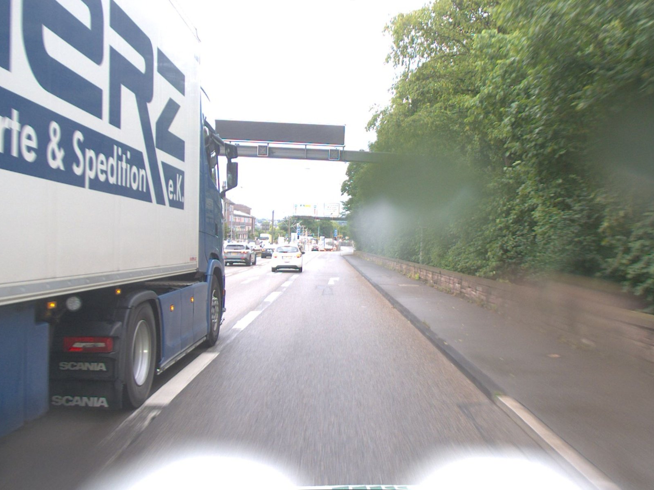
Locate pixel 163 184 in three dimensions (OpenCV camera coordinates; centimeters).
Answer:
(-163, -57, 663)

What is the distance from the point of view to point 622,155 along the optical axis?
44.3 feet

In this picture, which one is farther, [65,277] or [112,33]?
[112,33]

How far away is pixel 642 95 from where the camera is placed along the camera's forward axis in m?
8.04

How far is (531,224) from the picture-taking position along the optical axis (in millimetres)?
16117

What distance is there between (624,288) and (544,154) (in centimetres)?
283

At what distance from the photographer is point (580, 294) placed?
12.2 meters

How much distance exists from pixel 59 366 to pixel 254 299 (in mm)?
13581

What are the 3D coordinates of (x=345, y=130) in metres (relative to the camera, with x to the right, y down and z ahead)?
(0.86, -5.16, 31.11)

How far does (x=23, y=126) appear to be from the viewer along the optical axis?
3.81m

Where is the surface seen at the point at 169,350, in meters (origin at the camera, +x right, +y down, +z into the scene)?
(-1.69, 1.08, 7.14)

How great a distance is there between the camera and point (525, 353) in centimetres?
903

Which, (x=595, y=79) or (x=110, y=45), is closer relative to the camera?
(x=110, y=45)

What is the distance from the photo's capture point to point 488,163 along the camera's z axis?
22.9 meters

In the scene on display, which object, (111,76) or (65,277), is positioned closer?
(65,277)

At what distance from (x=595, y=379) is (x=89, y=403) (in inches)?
211

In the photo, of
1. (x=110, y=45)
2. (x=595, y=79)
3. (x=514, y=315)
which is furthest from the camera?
(x=514, y=315)

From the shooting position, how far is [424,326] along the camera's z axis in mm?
11918

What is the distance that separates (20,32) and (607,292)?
35.3ft

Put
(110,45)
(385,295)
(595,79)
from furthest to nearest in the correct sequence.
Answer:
(385,295) > (595,79) > (110,45)

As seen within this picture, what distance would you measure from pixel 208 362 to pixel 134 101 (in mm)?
3839

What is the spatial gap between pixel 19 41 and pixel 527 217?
44.5 feet

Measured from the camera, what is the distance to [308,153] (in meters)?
31.7
